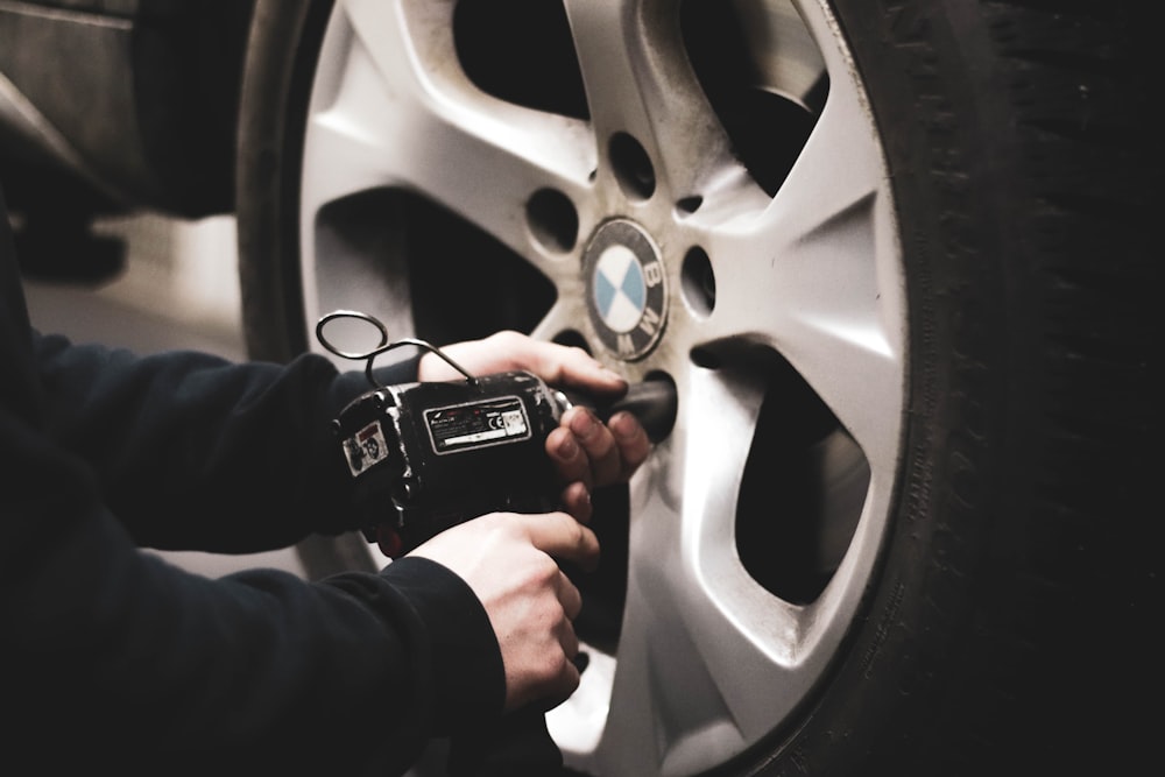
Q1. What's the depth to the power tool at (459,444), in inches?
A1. 35.0 inches.

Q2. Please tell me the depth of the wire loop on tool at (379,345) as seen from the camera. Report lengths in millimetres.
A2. 947 millimetres.

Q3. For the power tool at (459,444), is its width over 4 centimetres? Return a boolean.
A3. True

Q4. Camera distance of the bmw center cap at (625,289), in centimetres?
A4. 98.2 centimetres.

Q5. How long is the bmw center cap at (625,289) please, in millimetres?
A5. 72 millimetres.

